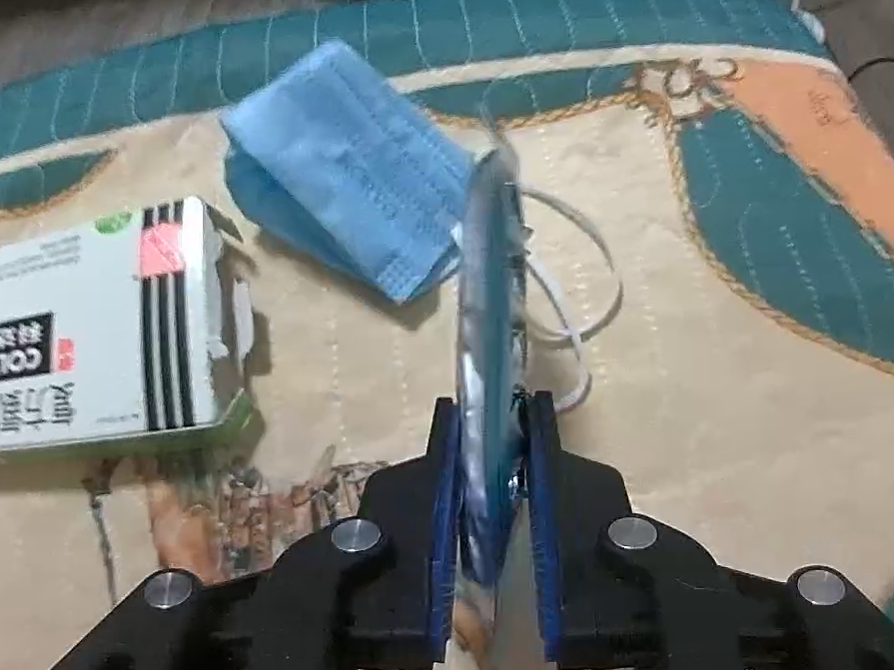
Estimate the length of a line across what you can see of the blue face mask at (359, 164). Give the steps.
Real span ≈ 5.5 cm
Edges: (289, 244), (412, 104)
Apparent span = √((412 − 289)² + (244 − 104)²) = 186 px
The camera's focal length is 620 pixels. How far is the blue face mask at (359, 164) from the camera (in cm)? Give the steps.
Distance = focal length × real span ÷ apparent span = 620 × 5.5 ÷ 186 = 18.3 cm
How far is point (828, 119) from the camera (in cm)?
22.5
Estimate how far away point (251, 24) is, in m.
0.22
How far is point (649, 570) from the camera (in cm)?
7.1
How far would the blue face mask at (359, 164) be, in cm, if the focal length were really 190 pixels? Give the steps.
Distance = focal length × real span ÷ apparent span = 190 × 5.5 ÷ 186 = 5.6 cm
